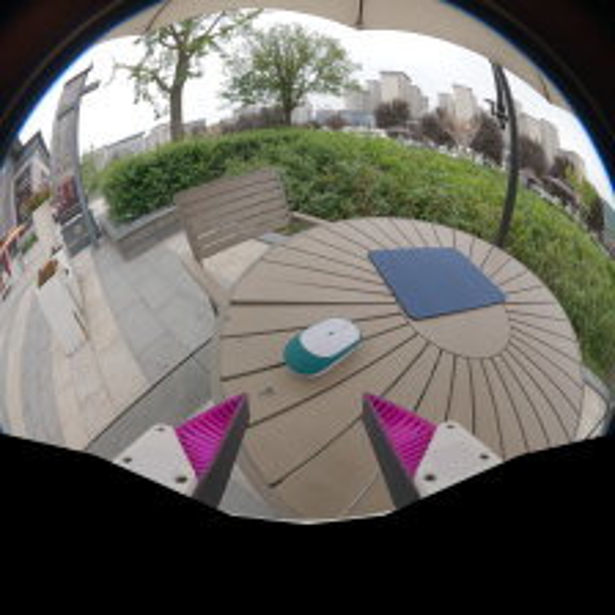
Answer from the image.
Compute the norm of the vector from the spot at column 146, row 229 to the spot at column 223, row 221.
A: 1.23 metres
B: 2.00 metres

B

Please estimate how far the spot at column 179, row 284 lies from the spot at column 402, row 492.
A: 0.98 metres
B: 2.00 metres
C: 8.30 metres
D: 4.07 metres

B

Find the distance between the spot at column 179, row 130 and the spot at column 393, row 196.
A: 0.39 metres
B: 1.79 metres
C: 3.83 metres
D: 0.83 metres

C

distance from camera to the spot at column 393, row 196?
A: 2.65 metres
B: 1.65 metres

B

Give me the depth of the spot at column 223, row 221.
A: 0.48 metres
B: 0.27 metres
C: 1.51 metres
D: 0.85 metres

D

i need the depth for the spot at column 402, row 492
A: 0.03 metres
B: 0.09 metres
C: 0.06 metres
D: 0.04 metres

C

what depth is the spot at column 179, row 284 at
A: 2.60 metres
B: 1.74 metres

B

